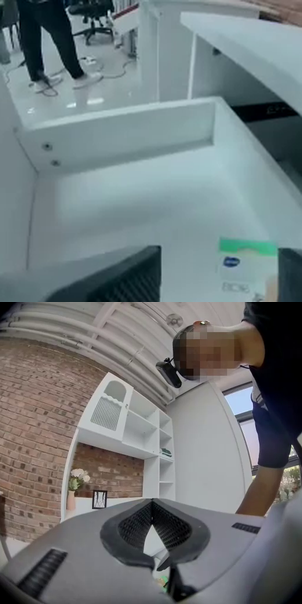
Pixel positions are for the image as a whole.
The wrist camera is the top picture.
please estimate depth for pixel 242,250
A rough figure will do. Looks like 22 cm.
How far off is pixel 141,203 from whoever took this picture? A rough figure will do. Depth: 28 cm.
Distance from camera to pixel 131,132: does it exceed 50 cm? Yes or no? No
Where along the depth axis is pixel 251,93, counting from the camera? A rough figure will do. About 34 cm from the camera.
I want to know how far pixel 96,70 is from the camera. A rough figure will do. The camera is 199 cm from pixel 96,70.
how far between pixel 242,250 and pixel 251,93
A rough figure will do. It's about 26 cm.
